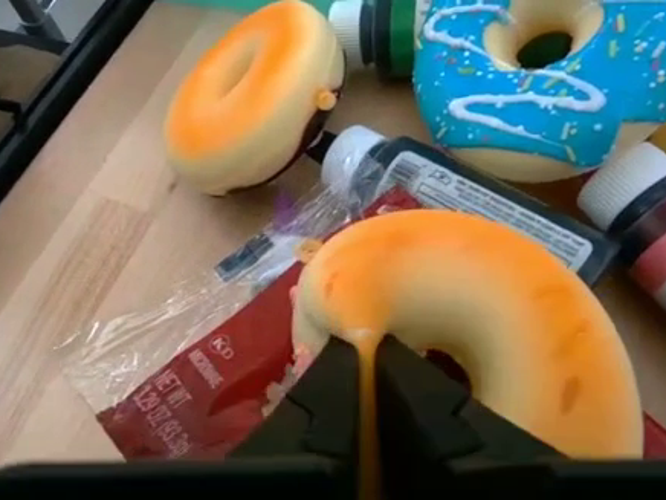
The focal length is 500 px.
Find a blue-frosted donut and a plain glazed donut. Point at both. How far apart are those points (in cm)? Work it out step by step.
Blue-frosted donut: pixel (552, 112), depth ≈ 13.6 cm
Plain glazed donut: pixel (263, 83), depth ≈ 16.9 cm
Difference in the image plane ≈ 8.6 cm
Depth difference = 16.9 - 13.6 = 3.3 cm
Total distance = √(difference in the image plane² + depth difference²) = √(8.6² + 3.3²) = 9.2 cm
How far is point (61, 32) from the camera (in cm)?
29.8
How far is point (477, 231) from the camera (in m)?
0.116
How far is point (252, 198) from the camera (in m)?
0.209
